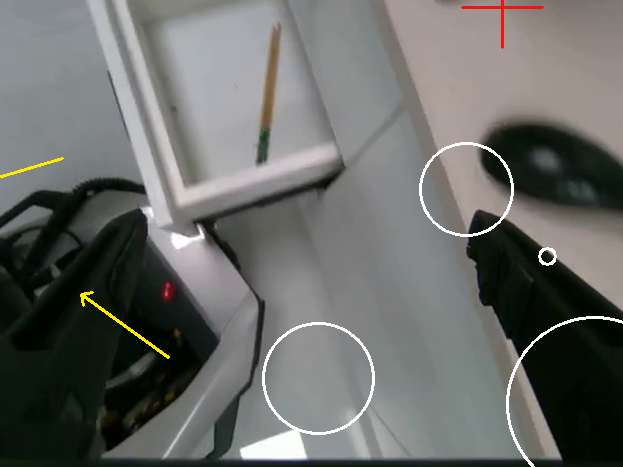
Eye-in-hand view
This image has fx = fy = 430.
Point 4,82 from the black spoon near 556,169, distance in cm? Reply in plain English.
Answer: The distance is about 114.5 cm.
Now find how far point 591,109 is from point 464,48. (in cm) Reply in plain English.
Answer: It's about 7.2 cm.
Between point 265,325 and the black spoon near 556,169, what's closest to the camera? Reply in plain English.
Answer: Looks like the black spoon near 556,169.
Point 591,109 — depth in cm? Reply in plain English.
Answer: Looks like 22.3 cm.
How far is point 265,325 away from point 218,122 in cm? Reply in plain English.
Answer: Somewhere around 52.0 cm.
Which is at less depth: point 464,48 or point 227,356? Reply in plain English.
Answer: Point 464,48 is nearer.
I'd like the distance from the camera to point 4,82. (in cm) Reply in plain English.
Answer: Its depth is about 92.6 cm.
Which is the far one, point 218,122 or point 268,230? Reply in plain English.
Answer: Looks like point 268,230.
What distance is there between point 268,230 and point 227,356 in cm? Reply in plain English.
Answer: I'd say 32.3 cm.
